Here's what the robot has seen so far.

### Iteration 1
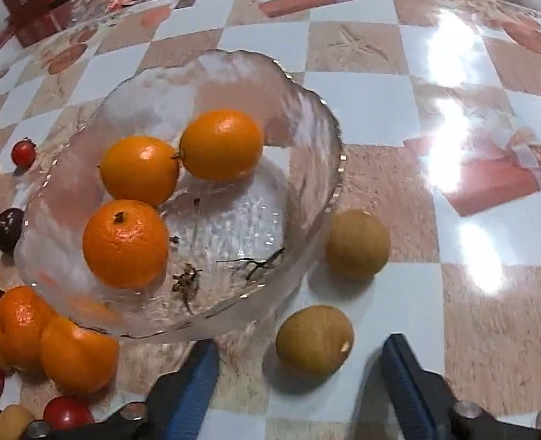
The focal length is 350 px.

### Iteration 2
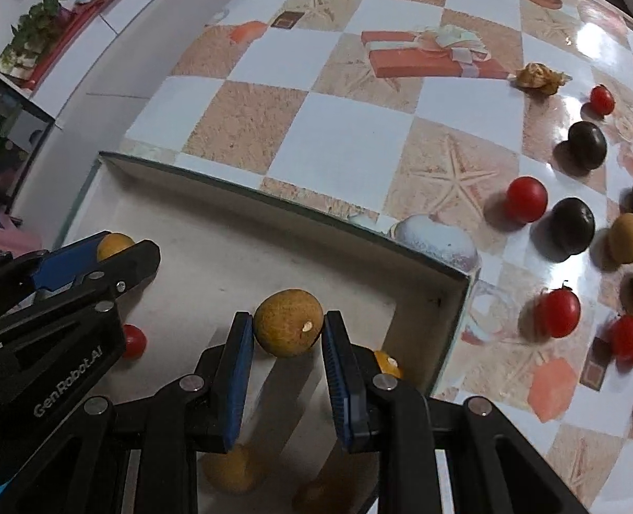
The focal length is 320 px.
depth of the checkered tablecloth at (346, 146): 16.6 cm
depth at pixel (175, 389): 7.1 cm
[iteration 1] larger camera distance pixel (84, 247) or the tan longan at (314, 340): pixel (84, 247)
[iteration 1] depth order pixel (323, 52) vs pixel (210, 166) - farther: pixel (323, 52)
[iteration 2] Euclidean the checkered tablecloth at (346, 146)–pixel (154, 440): 15.7 cm
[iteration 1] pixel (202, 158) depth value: 14.1 cm
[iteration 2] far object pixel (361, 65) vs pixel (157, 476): pixel (361, 65)
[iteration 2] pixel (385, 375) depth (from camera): 8.1 cm
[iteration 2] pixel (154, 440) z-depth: 5.3 cm
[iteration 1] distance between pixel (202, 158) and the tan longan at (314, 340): 8.4 cm
